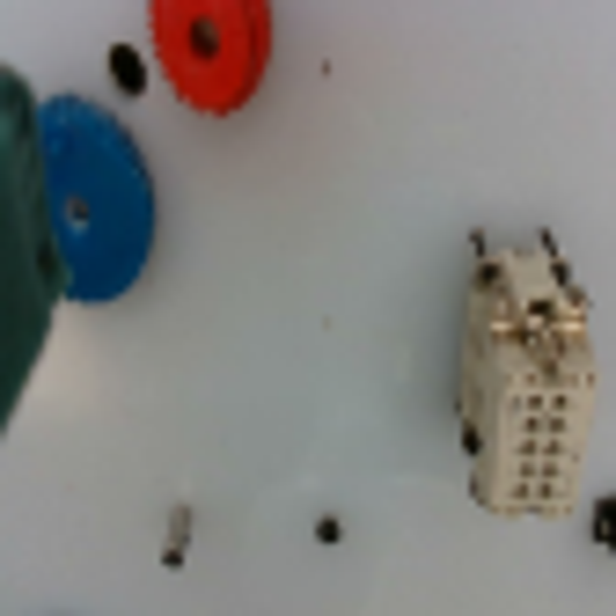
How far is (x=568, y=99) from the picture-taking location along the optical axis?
10.20 inches

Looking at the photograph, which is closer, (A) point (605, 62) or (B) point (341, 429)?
(A) point (605, 62)

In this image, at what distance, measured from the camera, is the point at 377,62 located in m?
0.27

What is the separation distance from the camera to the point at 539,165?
273 mm

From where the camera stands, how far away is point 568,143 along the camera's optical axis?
0.873 feet

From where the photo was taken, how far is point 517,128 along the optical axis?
26.8 cm

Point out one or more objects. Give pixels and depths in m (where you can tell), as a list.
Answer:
- red gear (209, 47)
- blue gear (91, 201): 0.318 m

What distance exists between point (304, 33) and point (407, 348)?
0.18 meters

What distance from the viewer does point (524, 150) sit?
0.27m

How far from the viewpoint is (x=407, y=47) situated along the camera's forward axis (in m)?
0.26

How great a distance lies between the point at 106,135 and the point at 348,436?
0.768ft

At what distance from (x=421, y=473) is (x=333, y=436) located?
0.06 metres

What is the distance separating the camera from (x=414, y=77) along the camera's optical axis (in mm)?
266

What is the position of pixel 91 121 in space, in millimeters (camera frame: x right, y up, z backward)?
(-127, 109, -299)

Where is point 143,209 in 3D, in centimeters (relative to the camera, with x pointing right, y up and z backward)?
(-9.9, 5.9, -31.8)
